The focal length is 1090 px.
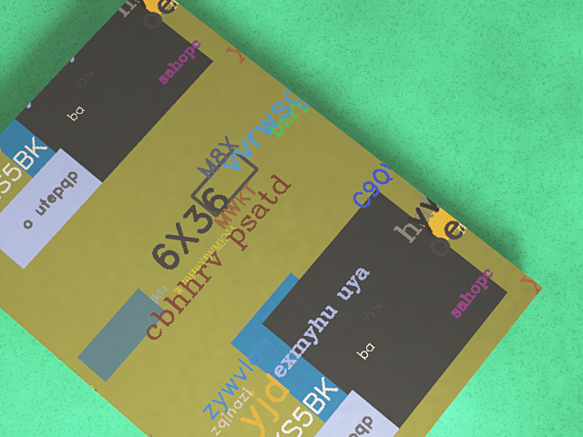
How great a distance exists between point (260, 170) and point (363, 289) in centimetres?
6.9

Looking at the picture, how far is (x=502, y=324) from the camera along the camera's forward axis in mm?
466

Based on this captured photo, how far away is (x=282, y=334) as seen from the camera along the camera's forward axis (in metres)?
0.465

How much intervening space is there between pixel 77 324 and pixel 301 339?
0.095m

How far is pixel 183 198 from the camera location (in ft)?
1.575

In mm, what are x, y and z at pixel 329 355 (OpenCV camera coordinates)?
(16, 58, 462)

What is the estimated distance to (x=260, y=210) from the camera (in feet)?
1.570

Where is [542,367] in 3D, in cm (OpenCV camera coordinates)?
(11.0, 6.5, 47.9)

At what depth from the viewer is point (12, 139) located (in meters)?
0.487

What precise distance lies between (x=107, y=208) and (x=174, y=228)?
31 millimetres

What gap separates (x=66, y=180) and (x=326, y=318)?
0.425ft

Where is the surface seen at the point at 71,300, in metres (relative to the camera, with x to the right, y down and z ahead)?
(-0.094, 0.035, 0.468)

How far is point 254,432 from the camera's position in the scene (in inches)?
17.88

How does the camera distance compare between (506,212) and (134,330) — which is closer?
(134,330)

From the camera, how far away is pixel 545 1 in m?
0.523

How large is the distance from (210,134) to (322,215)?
2.45 inches

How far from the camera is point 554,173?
0.501m

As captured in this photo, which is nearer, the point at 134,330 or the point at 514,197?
the point at 134,330

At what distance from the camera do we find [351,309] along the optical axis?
467 millimetres

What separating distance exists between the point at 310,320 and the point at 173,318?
58 mm
